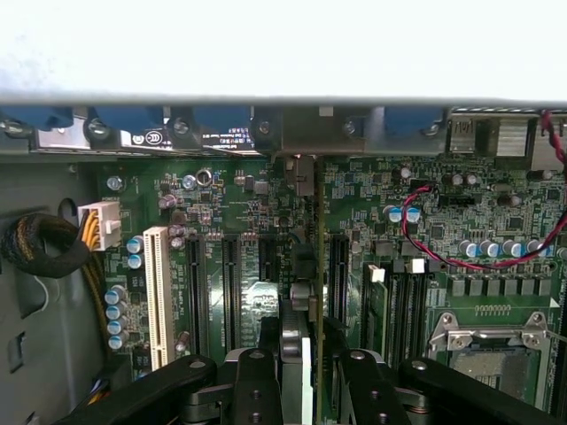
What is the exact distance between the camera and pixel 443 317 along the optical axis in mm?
208

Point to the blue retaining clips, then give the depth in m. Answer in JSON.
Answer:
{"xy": [134, 119], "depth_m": 0.073}

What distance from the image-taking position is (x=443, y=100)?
1.79 inches

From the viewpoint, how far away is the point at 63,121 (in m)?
0.08

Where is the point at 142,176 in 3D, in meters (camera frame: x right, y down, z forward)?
(-0.078, -0.022, 0.193)

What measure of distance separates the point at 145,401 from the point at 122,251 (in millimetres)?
137

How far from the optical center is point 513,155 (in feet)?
0.55

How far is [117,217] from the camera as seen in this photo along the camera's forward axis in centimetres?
19.2

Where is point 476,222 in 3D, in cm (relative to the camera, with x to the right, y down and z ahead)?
(11.2, 0.4, 20.1)

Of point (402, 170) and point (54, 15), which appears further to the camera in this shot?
point (402, 170)

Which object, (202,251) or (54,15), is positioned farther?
(202,251)

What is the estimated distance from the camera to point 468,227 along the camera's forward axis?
20.1 centimetres

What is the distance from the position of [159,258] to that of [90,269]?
0.04m

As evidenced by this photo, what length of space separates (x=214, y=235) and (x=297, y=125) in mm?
125

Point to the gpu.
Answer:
(306, 293)

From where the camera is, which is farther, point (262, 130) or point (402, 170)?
point (402, 170)

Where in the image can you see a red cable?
[425,249]

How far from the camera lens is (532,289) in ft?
0.67

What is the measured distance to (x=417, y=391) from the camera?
0.09 m

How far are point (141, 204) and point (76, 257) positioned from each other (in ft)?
0.16
